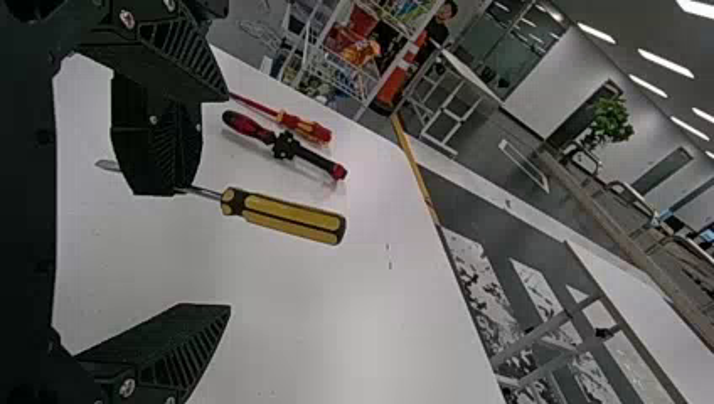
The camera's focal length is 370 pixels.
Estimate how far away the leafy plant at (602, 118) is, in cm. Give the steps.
Real span ~ 78.7 cm
Edge pixels: (597, 101), (609, 141)
Apparent span = sqrt((609 - 597)**2 + (141 - 101)**2) = 42 px
Depth = focal length * real span / apparent span = 370 * 78.7 / 42 = 693.3 cm
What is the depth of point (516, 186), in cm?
463.8
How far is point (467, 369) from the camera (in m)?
0.451
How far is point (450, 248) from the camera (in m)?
2.363
